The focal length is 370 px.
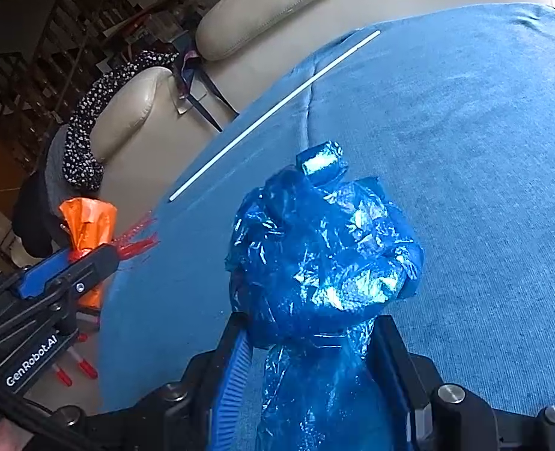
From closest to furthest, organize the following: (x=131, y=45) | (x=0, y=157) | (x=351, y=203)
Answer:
(x=351, y=203), (x=0, y=157), (x=131, y=45)

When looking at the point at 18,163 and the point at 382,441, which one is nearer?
the point at 382,441

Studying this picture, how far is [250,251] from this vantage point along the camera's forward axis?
114 mm

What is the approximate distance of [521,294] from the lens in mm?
188

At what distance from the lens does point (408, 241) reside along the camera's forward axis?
0.350ft

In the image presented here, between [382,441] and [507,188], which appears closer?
[382,441]

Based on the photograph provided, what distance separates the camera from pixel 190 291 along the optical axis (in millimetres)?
442

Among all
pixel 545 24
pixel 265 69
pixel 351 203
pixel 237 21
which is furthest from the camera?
pixel 265 69

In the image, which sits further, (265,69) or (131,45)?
(131,45)

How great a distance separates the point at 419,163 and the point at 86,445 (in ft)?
1.123

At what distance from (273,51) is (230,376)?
0.846 metres

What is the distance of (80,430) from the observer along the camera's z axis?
66mm

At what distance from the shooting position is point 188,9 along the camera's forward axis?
3.549 metres

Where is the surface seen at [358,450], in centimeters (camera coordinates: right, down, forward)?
(2.1, 6.2, 8.6)

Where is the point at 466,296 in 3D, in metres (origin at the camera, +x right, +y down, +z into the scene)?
(0.122, 0.047, 0.215)

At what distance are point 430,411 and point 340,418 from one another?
0.031 metres

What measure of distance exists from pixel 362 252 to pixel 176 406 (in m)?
0.065

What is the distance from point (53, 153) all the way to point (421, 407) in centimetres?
133.5

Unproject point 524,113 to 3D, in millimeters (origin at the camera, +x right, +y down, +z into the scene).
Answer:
(229, -106, 278)

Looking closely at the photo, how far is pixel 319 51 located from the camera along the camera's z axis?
78.1cm

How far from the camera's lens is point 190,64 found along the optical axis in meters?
0.864

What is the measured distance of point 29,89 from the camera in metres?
2.483

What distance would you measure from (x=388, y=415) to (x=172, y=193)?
0.728 m
